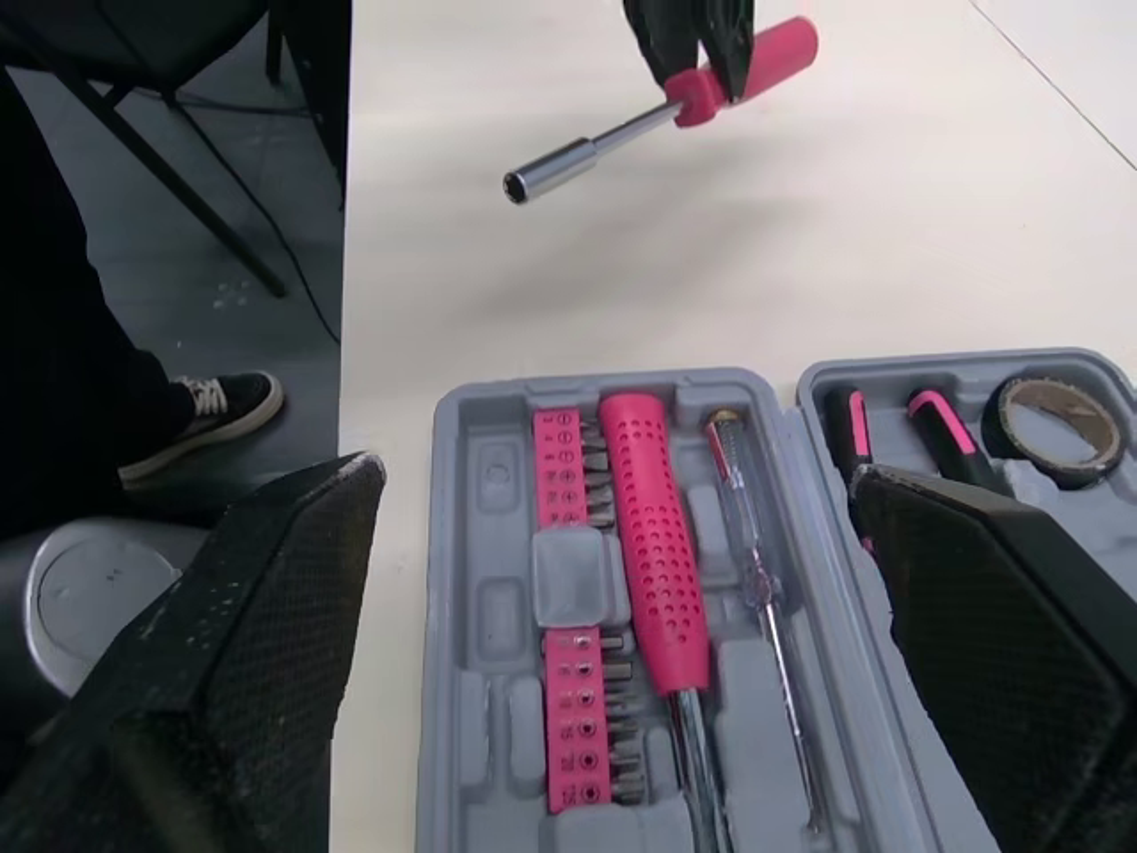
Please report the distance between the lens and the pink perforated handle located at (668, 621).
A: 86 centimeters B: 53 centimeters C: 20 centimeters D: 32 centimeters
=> C
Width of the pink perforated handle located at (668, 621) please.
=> 2 centimeters
